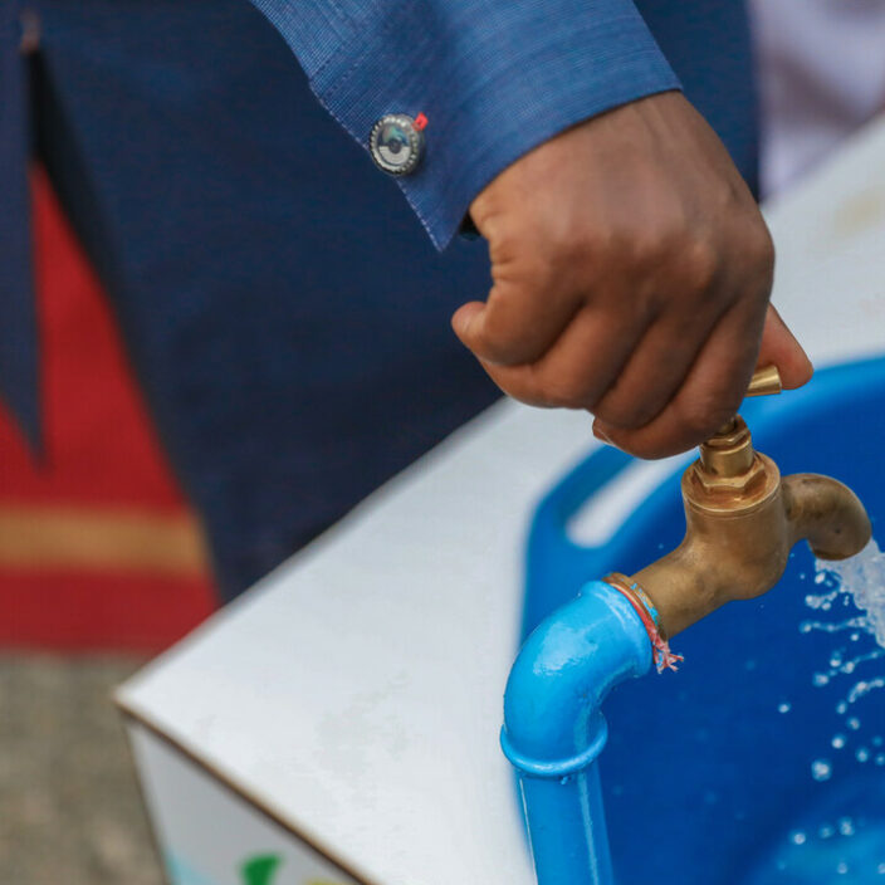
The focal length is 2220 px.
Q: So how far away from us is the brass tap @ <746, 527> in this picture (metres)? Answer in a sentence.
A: The distance between the lens and the brass tap @ <746, 527> is 0.606 m.
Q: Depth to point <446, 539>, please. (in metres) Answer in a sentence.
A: The photo places point <446, 539> at a depth of 0.749 m.
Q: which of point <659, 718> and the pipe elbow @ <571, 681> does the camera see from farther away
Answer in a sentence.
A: Between point <659, 718> and the pipe elbow @ <571, 681>, the more distant from the lens is point <659, 718>.
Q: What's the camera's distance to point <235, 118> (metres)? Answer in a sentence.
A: The z-distance from the camera to point <235, 118> is 0.870 m.
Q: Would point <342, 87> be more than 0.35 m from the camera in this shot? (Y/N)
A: Y
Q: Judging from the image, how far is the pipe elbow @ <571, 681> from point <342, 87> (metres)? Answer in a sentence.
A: The estimated distance from point <342, 87> to the pipe elbow @ <571, 681> is 0.168 m.
